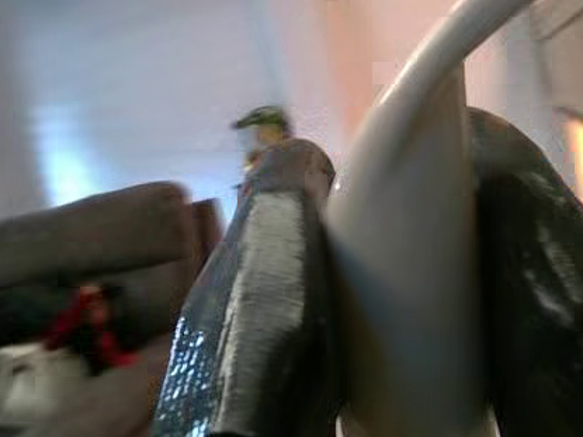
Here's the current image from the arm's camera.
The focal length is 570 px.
<question>In this picture, how far from the camera is pixel x=399, y=328? I need it in centimetres. Answer in JSON.</question>
<answer>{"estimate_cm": 7}</answer>
<question>Please compute the straight-line distance between pixel x=464, y=392 and pixel x=408, y=170. I need it in centimetres. Answer in JSON.</question>
<answer>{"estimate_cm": 3}</answer>
<question>Pixel x=368, y=426 — depth? I need it in centimetres. Answer in JSON.</question>
<answer>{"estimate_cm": 7}</answer>
<question>In this picture, how far from the camera is pixel x=389, y=411? I need it in centimetres. Answer in JSON.</question>
<answer>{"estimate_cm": 7}</answer>
